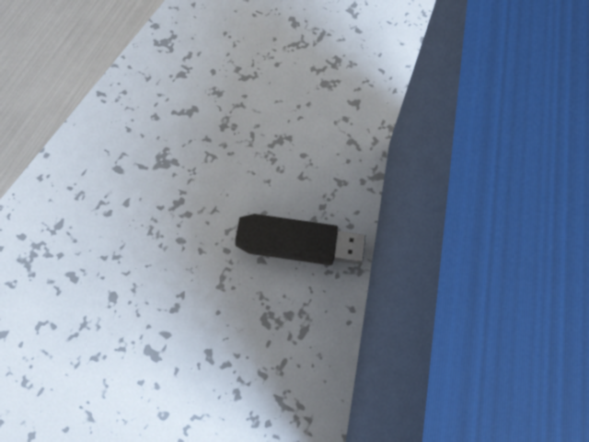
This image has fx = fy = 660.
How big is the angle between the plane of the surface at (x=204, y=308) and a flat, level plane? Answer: 0 degrees
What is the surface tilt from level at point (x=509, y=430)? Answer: 0 degrees
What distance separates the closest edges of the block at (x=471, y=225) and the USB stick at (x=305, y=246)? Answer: 4 mm
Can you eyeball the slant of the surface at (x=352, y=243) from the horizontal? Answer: 0 degrees
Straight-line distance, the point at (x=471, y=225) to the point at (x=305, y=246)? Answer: 147 mm
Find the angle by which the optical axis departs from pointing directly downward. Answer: 23 degrees
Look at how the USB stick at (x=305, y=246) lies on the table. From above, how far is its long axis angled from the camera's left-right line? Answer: 8 degrees
